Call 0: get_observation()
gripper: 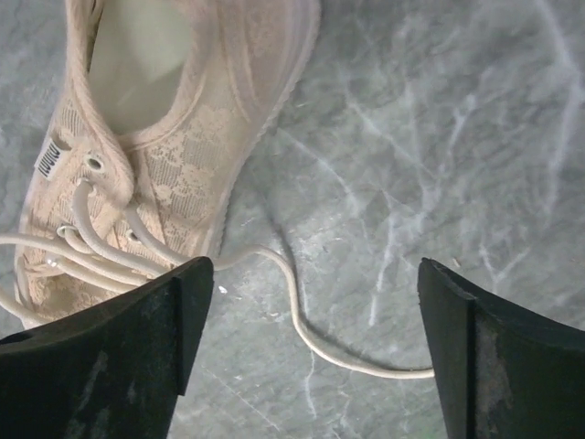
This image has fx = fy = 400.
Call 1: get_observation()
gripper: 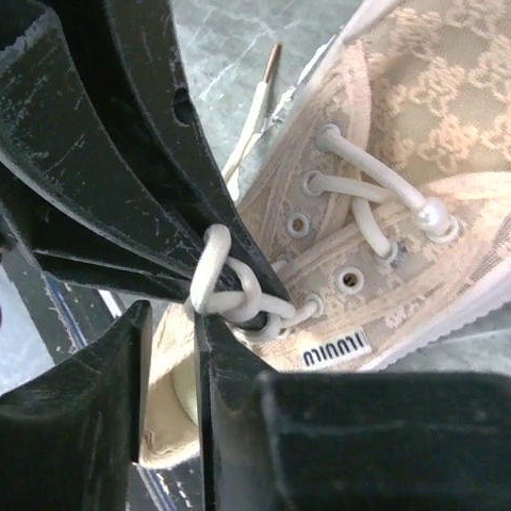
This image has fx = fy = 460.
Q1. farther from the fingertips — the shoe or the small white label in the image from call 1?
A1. shoe

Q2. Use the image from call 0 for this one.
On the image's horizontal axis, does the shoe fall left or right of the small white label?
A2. right

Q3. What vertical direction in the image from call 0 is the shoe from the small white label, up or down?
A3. up

